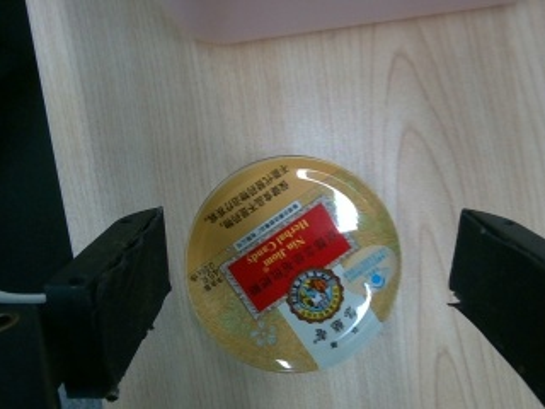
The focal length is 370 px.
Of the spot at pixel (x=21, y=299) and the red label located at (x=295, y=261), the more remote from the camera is the spot at pixel (x=21, y=299).
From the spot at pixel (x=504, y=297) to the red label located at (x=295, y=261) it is 60 mm.
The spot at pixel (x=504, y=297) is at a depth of 75 mm.
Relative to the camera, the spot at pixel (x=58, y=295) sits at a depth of 63 mm.
